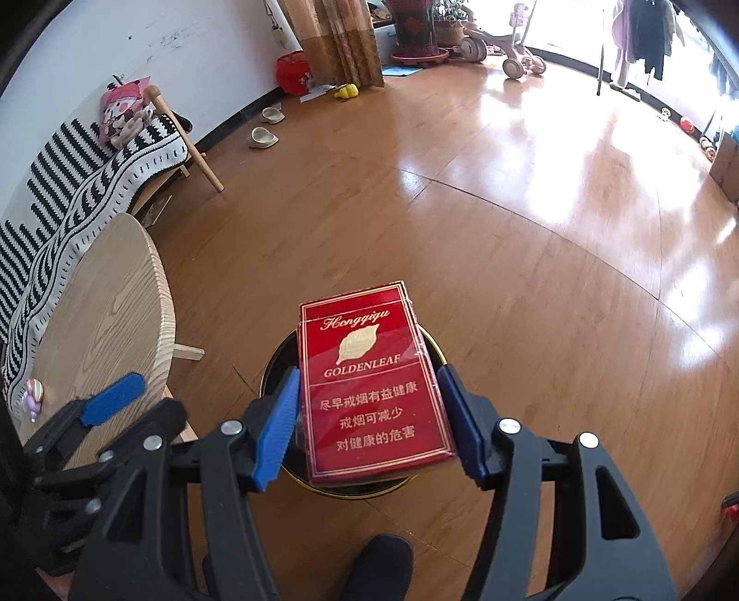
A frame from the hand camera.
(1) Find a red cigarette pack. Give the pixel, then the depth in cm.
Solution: (370,384), 10.8 cm
